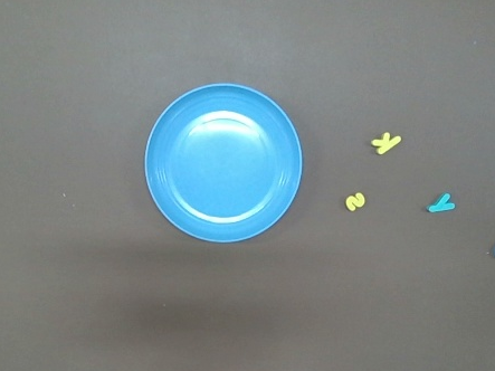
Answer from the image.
Give your best guess for how wide the blue plate is. Report lengths in centimetres. Round it. -> About 20 cm.
